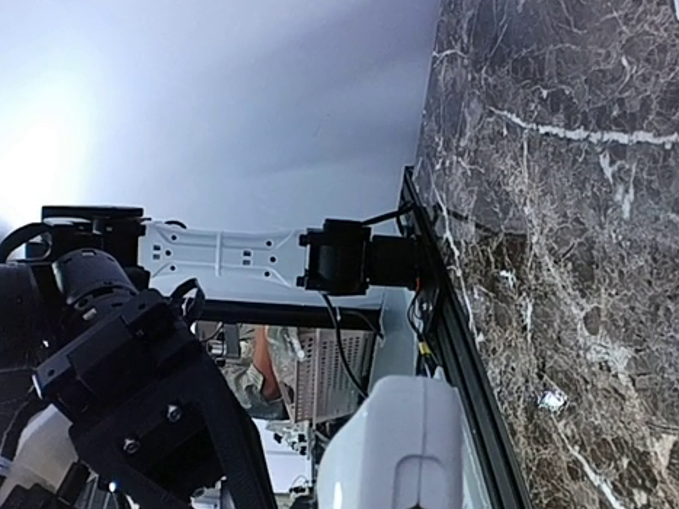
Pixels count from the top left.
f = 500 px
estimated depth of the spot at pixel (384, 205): 804 mm
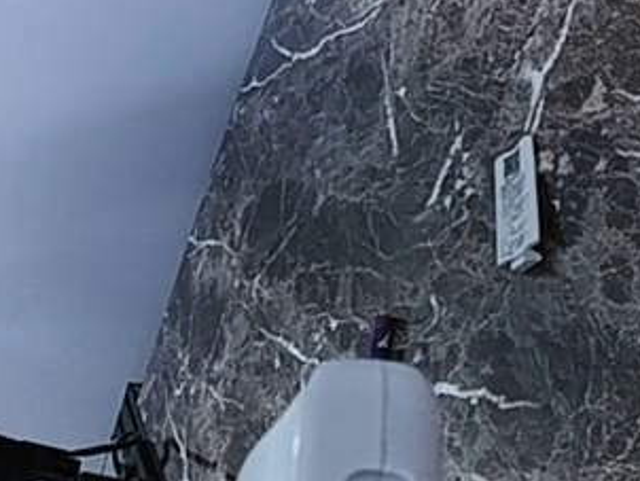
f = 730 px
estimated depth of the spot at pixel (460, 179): 339 mm
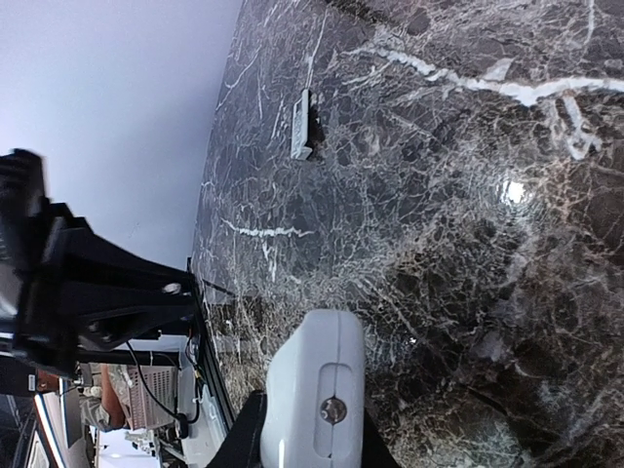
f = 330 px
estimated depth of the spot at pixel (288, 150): 266 mm
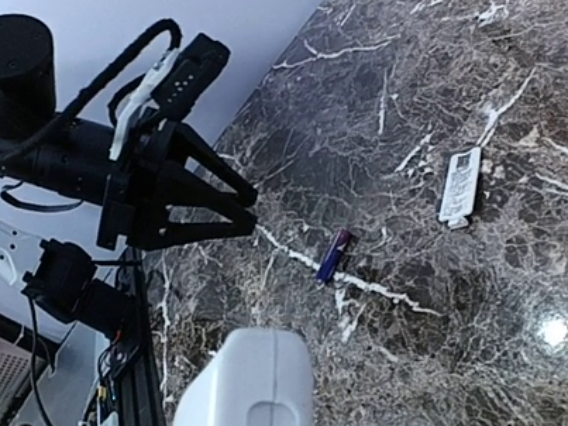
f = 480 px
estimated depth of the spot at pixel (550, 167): 248 mm
